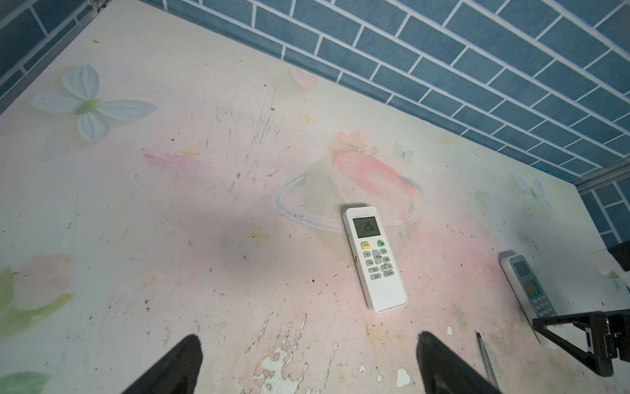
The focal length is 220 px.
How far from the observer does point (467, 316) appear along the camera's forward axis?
0.327 meters

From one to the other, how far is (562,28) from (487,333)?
47.4cm

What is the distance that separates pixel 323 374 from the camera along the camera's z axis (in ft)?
0.780

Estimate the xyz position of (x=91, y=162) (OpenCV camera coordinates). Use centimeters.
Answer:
(-24.1, -5.6, 24.8)

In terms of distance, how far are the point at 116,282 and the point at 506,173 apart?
0.742 m

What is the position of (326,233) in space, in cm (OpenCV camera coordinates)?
(2.8, 2.4, 30.6)

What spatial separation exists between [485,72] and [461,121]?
11.5 centimetres

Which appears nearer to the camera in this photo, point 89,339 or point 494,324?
point 89,339

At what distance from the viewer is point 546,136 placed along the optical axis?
53.7 centimetres

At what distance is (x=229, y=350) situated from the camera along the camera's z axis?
0.220m

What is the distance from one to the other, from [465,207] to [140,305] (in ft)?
1.704

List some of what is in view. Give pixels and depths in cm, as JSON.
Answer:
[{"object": "silver-grey remote control", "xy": [528, 290], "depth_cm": 36.6}, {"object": "white remote control", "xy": [375, 259], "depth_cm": 29.4}, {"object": "table", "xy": [280, 365], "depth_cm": 22.8}]

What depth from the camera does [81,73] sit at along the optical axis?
28.6cm

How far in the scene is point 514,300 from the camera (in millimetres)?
371

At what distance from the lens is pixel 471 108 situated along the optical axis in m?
0.501

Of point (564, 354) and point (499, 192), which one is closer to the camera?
point (564, 354)

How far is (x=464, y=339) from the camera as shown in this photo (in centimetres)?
31.0

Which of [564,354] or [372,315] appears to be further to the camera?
[564,354]
